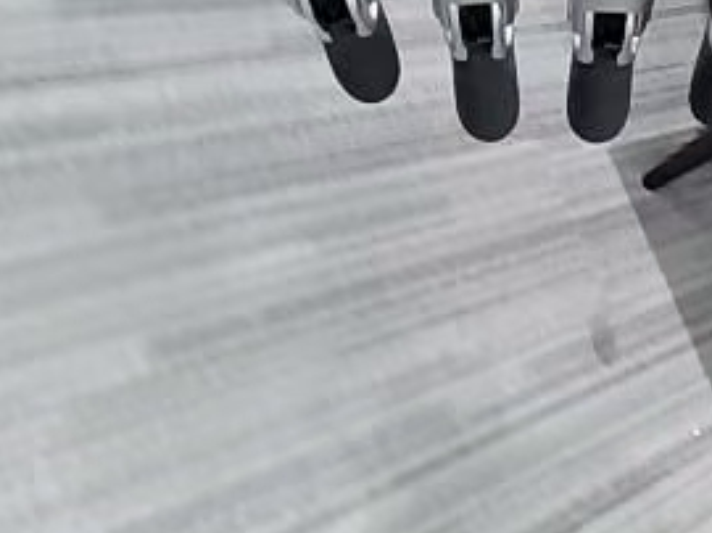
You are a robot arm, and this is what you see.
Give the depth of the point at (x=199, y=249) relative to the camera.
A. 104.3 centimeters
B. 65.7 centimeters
B
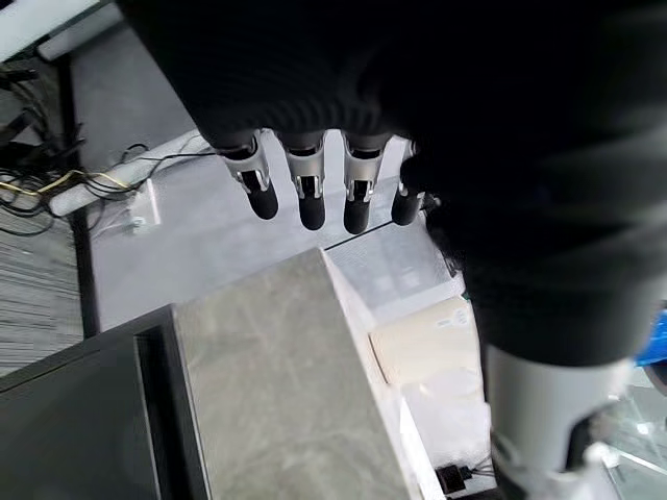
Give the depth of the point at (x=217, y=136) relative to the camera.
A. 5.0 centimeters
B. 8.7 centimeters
B
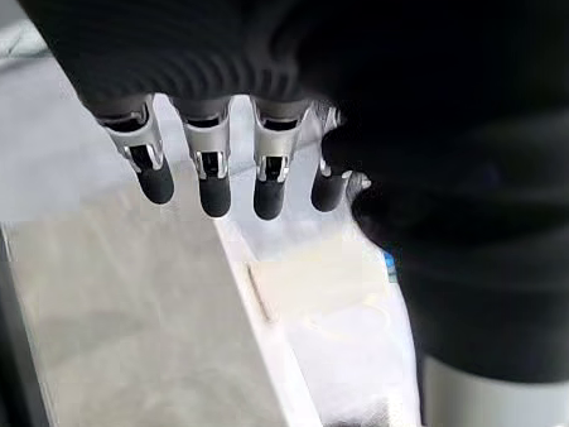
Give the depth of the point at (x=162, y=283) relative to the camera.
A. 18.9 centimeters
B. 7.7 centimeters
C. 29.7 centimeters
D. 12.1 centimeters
C
